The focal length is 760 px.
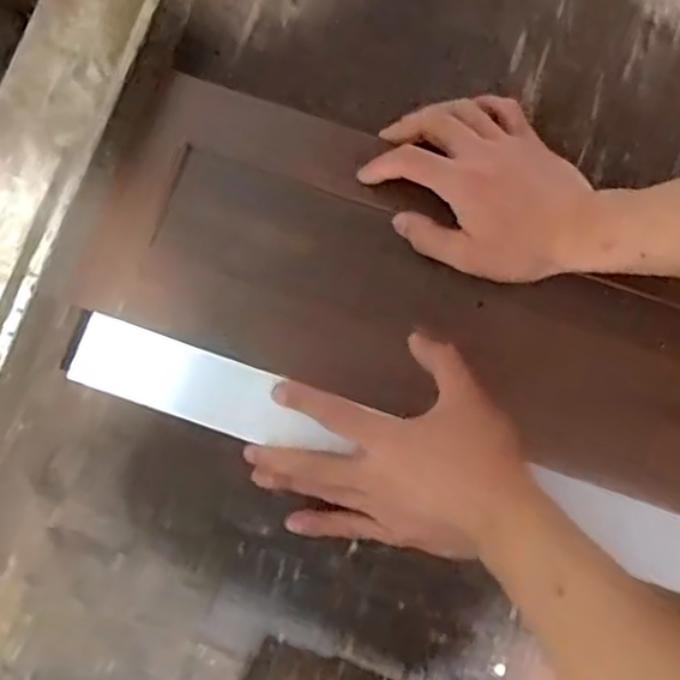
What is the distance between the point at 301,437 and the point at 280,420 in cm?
1.8

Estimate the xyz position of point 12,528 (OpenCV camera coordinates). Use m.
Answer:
(-0.212, 0.120, 0.559)

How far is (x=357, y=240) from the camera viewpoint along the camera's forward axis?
0.50 metres

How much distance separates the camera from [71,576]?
549 millimetres

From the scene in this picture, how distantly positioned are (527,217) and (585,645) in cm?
24.6

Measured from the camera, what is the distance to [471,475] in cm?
44.4

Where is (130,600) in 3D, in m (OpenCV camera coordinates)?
(-0.131, 0.165, 0.543)

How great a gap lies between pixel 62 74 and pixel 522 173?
1.045 ft

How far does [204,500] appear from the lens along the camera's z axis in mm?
534

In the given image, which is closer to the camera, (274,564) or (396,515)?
(396,515)

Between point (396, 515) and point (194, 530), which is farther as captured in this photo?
point (194, 530)

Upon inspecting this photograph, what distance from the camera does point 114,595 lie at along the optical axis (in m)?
0.54

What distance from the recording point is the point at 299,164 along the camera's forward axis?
1.730 ft

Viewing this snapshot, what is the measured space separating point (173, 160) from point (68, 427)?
0.634 feet

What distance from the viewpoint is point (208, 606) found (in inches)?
21.13

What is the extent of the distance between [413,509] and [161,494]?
0.574 feet

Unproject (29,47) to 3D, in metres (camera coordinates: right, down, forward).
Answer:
(-0.210, -0.203, 0.536)

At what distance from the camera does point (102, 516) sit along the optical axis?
547 millimetres

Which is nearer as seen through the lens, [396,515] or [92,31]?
[396,515]

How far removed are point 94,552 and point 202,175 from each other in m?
0.26

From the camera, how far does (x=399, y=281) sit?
503 mm
